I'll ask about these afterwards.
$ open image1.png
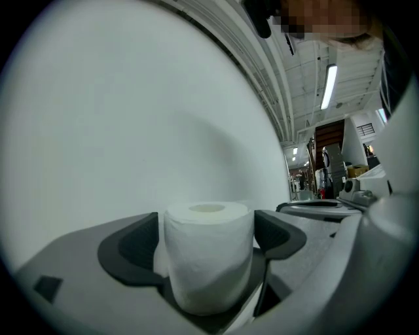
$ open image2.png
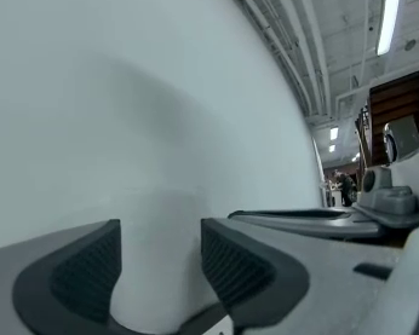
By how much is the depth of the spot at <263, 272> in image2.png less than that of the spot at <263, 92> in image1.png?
44.2 inches
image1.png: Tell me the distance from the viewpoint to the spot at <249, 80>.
~40.6 inches
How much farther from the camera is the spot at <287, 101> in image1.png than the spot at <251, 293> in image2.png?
56.7 inches
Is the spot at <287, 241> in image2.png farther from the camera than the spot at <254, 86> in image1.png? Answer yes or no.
no
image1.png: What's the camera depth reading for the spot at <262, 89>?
~44.6 inches
